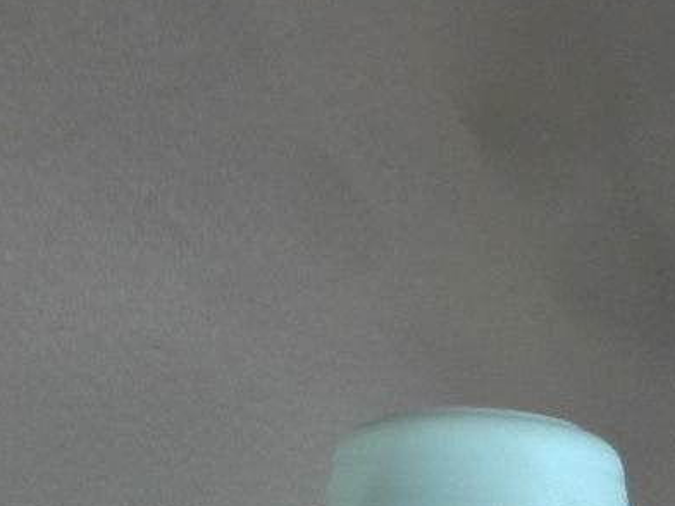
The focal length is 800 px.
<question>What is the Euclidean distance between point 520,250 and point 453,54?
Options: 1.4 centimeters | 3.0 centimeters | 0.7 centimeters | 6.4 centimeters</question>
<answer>6.4 centimeters</answer>
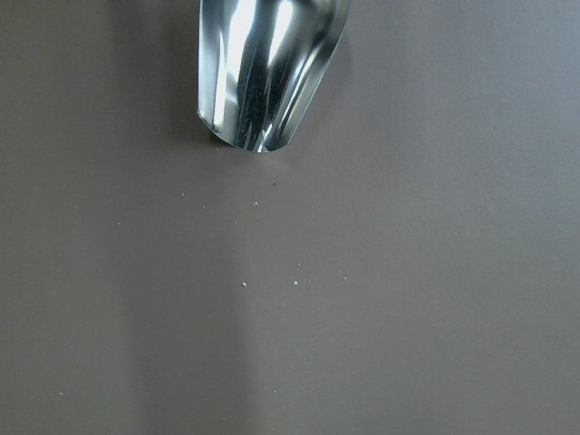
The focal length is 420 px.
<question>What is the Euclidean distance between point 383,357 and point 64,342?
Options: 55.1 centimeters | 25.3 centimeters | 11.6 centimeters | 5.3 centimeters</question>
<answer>25.3 centimeters</answer>
